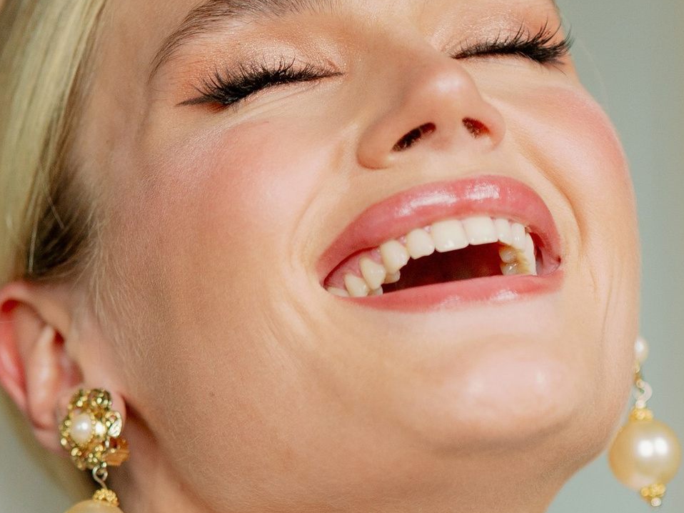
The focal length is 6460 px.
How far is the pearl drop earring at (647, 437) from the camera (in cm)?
165.0
